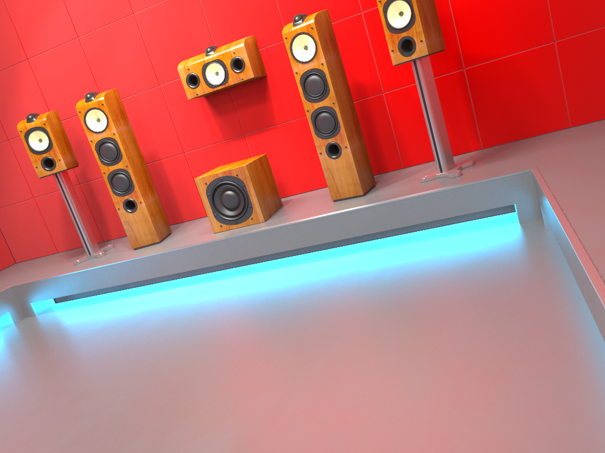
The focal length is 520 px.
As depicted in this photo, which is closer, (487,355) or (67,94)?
(487,355)

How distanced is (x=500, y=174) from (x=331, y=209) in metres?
0.90

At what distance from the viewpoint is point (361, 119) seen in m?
3.39

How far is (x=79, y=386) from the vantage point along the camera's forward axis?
2.28m

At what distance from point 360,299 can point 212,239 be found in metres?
1.16

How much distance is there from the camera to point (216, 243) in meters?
3.07

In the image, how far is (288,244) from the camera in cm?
294

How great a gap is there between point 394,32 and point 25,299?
3.00 metres

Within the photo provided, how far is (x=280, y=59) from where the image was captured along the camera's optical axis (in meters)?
3.42

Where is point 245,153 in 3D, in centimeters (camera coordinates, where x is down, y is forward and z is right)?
(-51, 370, -40)

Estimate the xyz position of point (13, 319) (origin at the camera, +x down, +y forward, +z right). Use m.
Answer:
(0.64, 3.62, -2.00)

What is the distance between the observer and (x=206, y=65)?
3.33 metres

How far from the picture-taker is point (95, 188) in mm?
4154

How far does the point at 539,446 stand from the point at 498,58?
2467mm

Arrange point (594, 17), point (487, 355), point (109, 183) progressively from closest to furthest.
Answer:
point (487, 355)
point (594, 17)
point (109, 183)

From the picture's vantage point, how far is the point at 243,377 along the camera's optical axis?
75.0 inches

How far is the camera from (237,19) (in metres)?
3.41

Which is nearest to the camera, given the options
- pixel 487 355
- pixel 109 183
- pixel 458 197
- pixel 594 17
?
pixel 487 355

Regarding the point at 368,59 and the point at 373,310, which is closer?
the point at 373,310

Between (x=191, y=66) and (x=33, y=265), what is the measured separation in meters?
2.19

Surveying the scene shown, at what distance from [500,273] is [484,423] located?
0.90 meters

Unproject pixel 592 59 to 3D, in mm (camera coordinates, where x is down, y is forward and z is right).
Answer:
(-932, 2925, 1621)

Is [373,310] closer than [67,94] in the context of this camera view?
Yes
